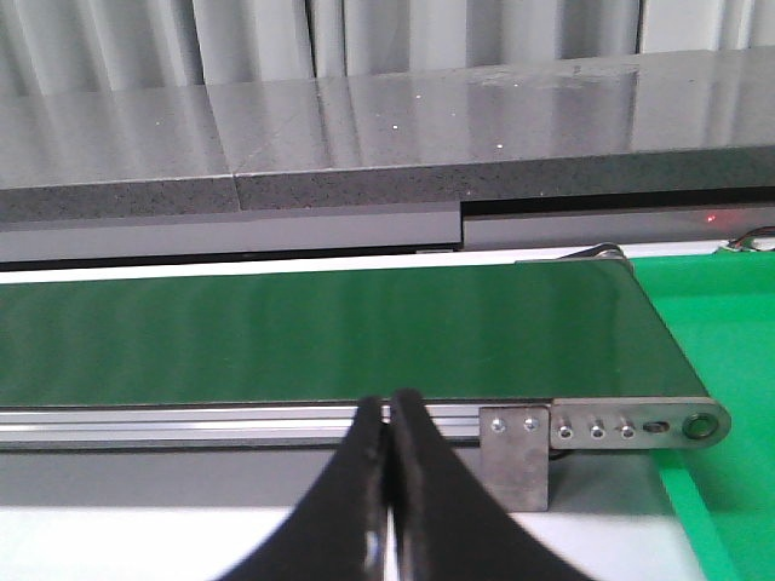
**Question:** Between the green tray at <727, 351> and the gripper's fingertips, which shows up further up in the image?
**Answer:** The green tray at <727, 351>.

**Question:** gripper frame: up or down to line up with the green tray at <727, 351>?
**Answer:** Down.

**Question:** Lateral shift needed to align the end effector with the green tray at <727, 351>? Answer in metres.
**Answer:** Right by 0.213 m.

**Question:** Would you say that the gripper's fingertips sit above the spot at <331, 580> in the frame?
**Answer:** Yep.

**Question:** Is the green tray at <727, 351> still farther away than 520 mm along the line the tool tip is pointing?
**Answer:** Nope.

